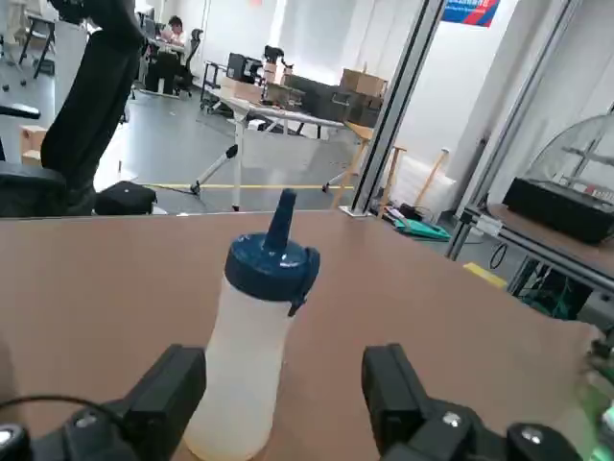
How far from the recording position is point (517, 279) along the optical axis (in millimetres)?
2394

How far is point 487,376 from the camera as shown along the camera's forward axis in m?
0.44

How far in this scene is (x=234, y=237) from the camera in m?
0.59

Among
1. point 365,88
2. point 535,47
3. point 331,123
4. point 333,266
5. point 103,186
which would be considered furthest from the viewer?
point 535,47

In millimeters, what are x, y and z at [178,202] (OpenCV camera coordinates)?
(-919, -227, 2601)

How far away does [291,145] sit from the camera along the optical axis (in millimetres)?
2586

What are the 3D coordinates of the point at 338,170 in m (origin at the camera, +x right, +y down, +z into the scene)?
(0.297, -0.672, 3.902)

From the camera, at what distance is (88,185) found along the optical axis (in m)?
1.00

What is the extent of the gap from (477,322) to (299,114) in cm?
217.6

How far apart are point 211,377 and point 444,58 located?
3.86 metres

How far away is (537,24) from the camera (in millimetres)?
3262

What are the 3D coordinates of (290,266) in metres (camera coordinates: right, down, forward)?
(-0.011, 0.018, 0.215)

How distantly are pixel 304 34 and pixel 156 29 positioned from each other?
7.445ft

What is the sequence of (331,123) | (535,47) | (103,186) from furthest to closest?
(535,47) → (331,123) → (103,186)

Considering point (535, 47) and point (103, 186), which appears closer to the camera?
point (103, 186)

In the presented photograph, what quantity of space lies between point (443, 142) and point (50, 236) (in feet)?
11.68

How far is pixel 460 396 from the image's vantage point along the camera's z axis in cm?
40.1

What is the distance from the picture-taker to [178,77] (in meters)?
5.64

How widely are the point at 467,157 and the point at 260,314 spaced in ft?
12.65

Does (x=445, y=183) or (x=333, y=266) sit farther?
(x=445, y=183)

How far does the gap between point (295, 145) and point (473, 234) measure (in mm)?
2125

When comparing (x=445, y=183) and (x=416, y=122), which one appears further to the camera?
(x=416, y=122)

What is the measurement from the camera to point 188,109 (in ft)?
18.09
